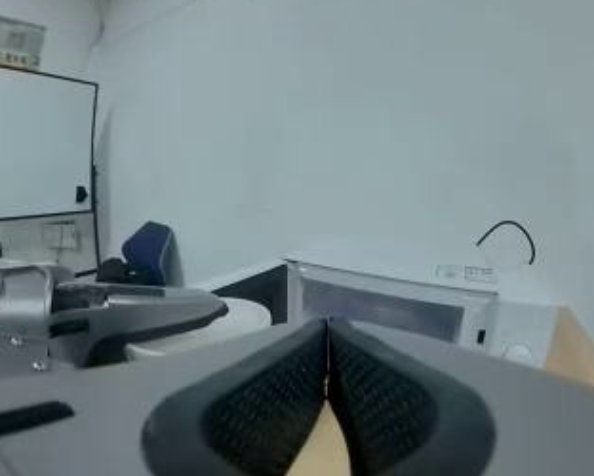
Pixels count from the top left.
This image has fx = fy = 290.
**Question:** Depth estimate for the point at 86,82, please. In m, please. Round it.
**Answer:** about 1.39 m

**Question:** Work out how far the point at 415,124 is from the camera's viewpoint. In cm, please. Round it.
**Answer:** about 81 cm

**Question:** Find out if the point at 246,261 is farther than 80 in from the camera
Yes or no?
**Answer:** no

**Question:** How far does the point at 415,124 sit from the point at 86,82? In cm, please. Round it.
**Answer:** about 185 cm

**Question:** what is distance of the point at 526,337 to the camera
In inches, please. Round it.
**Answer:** about 12 in

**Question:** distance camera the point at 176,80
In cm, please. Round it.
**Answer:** about 132 cm

